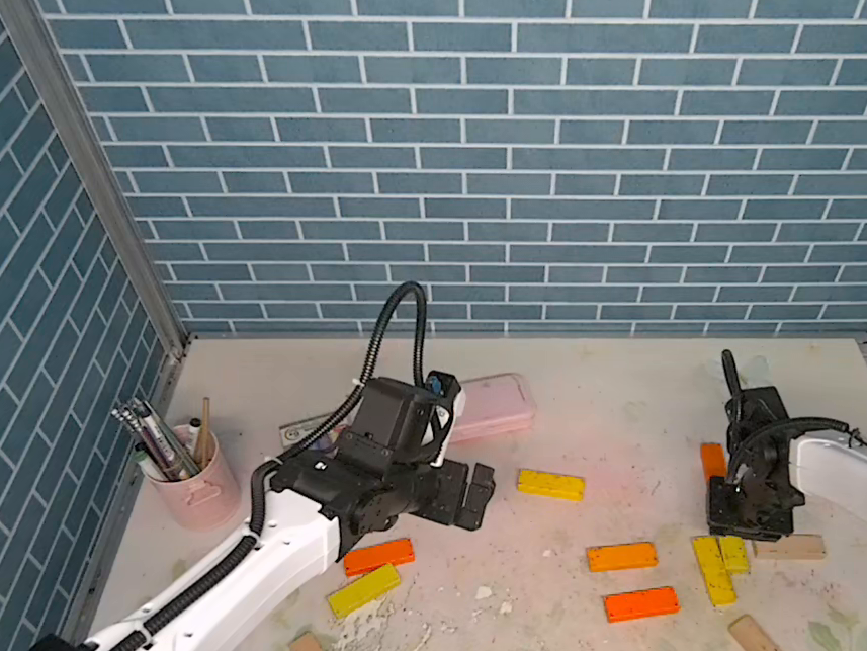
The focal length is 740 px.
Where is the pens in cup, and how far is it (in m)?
(169, 456), 0.943 m
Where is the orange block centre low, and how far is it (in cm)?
(646, 601), 93.5 cm
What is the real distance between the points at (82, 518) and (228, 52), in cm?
64.0
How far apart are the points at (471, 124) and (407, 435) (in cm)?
51.4
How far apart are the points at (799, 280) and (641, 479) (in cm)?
43.1
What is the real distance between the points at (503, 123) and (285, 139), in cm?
29.4
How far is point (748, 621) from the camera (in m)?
0.921
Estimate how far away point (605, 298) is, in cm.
121.3
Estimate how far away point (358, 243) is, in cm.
112.7
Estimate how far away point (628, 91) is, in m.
0.951
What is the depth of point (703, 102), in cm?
96.1
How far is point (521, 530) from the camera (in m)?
1.006
